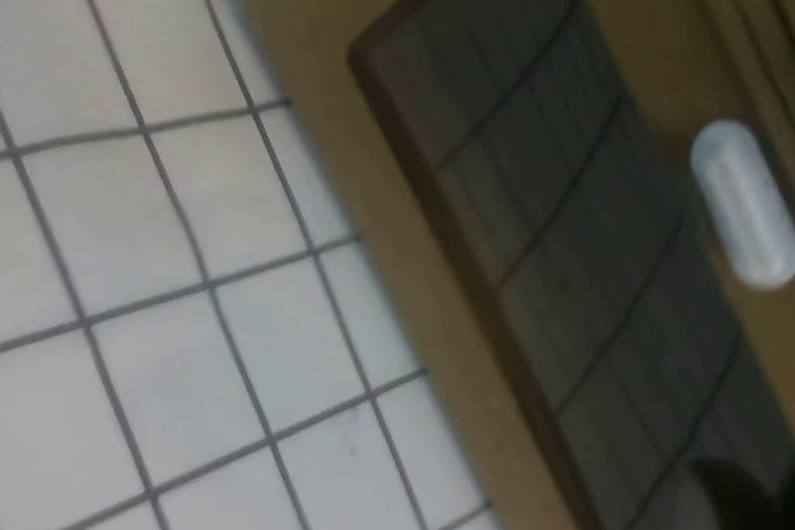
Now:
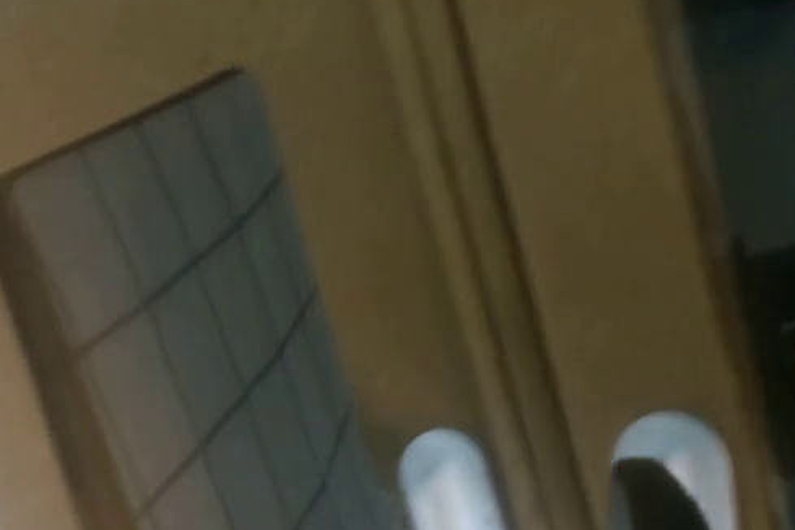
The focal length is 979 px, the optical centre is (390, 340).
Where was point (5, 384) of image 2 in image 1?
[386, 187]
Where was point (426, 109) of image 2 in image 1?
out of view
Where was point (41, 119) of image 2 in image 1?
out of view
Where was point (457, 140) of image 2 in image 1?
out of view
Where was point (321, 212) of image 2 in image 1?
out of view
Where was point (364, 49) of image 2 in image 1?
out of view
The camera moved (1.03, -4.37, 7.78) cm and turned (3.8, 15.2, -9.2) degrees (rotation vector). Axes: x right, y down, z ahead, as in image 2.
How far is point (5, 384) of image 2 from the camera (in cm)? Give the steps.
In image 1: (386, 187)
Lens distortion: small
Without the rotation = (386, 187) rotated by (-3.8, -15.2, 9.2) degrees = (142, 229)
Shift in y = 229 - 384 = -155 px
Pixels from centre = 229 - 340 = -111 px
Depth = (focal length · move down - pixels from centre · move ahead) / shift = (979 · (-4.37) - (-111) · 7.78) / (-155) = (-4278.23 - (-863.58)) / (-155) = -3414.65 / (-155) = 22.0 cm
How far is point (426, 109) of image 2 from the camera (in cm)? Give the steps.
In image 1: out of view, so can't triangulate
Depth by eye ≈ 15.9 cm
